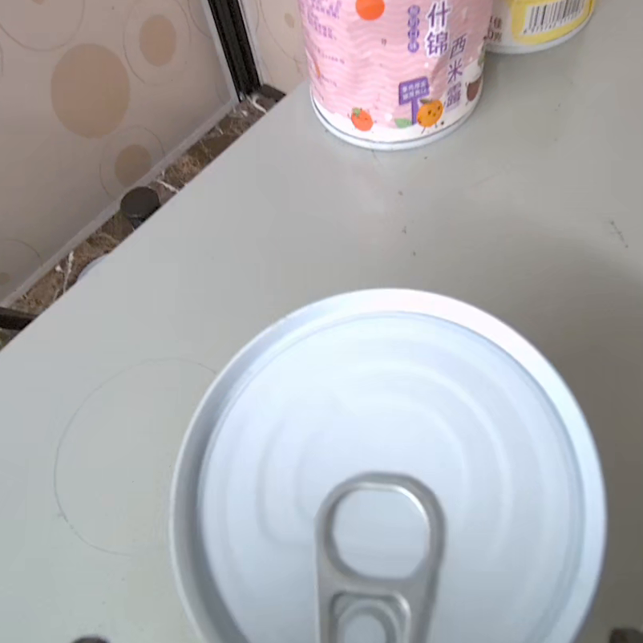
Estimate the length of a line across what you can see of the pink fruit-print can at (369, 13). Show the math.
Physical size ~ 6.7 cm
Opposite edges: (301, 13), (491, 13)
Size in pixels = 491 - 301 = 190 px
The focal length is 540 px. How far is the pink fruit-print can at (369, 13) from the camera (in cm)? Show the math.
Depth = focal length * physical size / size in pixels = 540 * 6.7 / 190 = 19.0 cm
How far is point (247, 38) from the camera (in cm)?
78.3
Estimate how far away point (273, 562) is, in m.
0.094
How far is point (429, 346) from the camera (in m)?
0.108
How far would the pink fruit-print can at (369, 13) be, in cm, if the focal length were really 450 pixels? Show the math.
Depth = focal length * physical size / size in pixels = 450 * 6.7 / 190 = 15.9 cm
